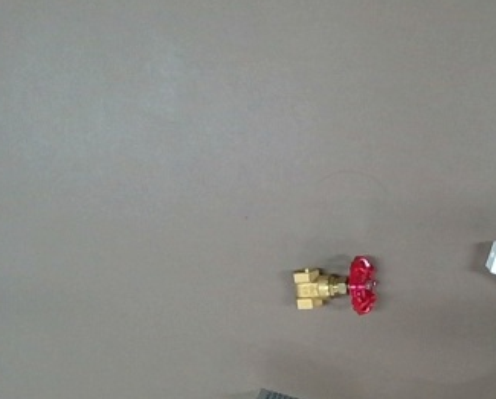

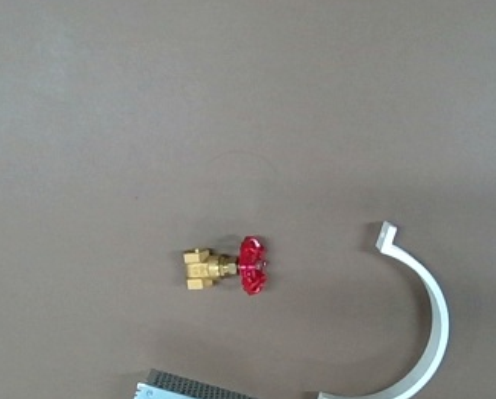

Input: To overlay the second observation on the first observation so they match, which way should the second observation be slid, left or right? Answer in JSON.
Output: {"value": "right"}
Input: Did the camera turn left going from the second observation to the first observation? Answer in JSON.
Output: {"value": "yes"}
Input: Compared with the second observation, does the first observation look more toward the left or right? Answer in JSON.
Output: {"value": "left"}
